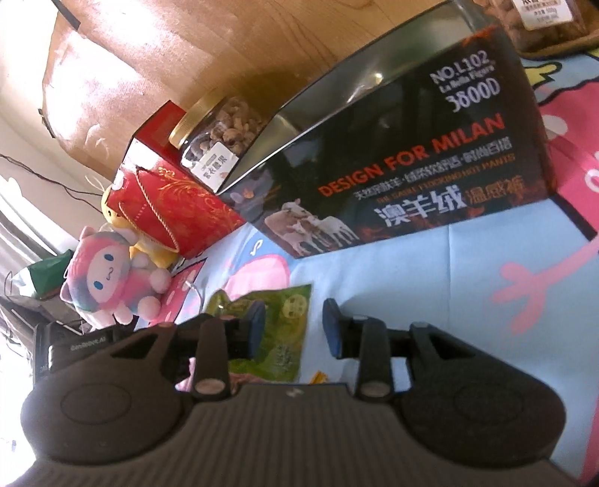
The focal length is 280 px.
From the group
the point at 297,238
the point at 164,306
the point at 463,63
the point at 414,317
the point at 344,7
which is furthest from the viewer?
the point at 164,306

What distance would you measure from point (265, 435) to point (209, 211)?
0.367m

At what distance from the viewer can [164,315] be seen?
42.1cm

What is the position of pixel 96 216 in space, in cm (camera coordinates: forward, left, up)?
(65.2, 56.1, 6.8)

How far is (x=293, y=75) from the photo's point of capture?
1.083 ft

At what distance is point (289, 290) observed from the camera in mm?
207

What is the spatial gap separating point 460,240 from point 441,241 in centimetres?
1.2

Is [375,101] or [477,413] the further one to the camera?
[375,101]

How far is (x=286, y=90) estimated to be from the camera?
1.147 ft

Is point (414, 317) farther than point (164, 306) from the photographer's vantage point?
No

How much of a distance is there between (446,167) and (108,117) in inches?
23.10

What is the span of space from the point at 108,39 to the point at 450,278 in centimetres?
54.3

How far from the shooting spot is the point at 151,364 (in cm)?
6.0

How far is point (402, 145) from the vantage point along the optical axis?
10.7 cm

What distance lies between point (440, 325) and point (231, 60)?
391 mm

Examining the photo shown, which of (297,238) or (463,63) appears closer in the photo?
(463,63)

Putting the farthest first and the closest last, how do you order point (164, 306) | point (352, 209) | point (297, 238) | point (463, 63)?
point (164, 306) → point (297, 238) → point (352, 209) → point (463, 63)

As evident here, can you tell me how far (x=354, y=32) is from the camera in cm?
26.4

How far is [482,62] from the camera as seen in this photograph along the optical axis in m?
0.064

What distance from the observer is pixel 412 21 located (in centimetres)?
13.8

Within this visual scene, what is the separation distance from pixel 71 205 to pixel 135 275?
398 millimetres

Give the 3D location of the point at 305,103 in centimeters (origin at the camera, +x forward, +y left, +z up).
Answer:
(23.5, -1.1, 12.5)

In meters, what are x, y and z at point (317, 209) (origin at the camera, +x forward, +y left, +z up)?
(0.165, -0.015, 0.018)
